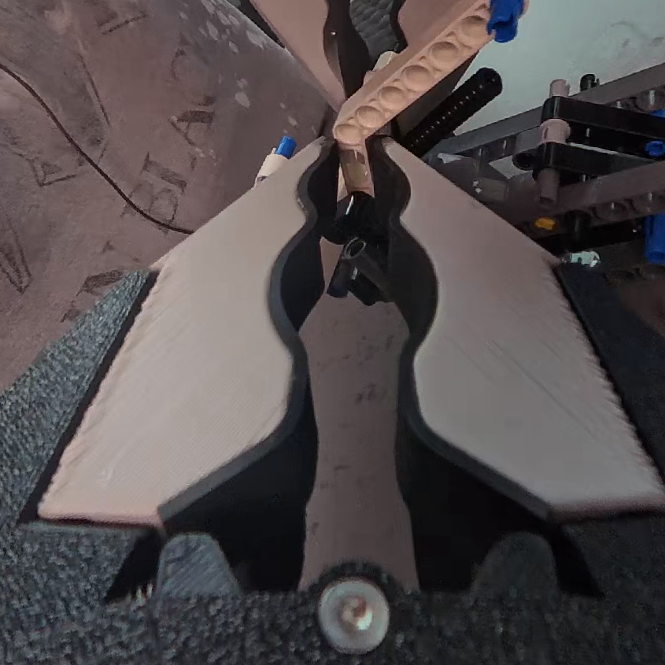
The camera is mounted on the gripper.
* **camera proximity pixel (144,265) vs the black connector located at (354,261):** the black connector located at (354,261)
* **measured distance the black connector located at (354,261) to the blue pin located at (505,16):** 81mm
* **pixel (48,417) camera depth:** 77mm
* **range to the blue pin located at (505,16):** 95mm
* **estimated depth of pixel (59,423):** 77mm
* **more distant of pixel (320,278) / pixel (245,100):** pixel (245,100)
